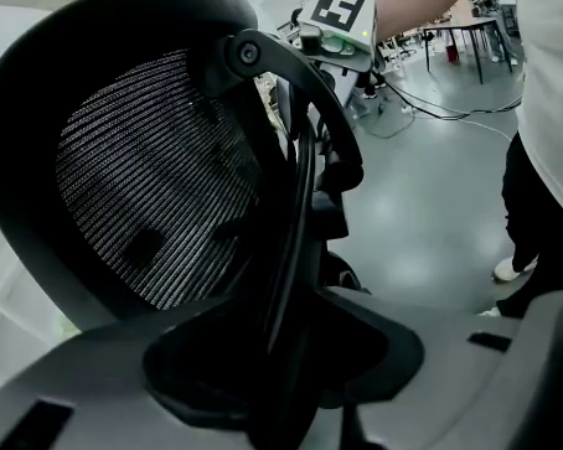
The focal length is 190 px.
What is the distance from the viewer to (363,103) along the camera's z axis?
2.214m

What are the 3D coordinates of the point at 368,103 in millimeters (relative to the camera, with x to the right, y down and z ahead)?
(1279, -1685, 2173)

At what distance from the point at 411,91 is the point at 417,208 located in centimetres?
199.1

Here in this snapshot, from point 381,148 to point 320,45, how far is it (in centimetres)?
171.5

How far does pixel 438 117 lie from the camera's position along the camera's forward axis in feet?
4.294

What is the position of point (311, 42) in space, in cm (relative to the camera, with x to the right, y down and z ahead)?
(4.1, -22.3, 16.4)

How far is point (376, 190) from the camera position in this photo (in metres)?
1.320

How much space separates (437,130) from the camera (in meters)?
1.248

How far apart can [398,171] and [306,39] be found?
1445 millimetres

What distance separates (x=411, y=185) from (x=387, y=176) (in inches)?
8.51

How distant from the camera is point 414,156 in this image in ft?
4.138

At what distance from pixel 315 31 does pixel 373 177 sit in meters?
1.448

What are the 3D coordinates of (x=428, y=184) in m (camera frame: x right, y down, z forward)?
(1.014, -0.243, 1.081)

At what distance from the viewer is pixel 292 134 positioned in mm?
239

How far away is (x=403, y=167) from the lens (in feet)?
4.191

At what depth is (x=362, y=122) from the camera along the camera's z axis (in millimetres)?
1977

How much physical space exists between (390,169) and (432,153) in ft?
1.216

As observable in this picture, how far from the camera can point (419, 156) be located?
123.2 centimetres
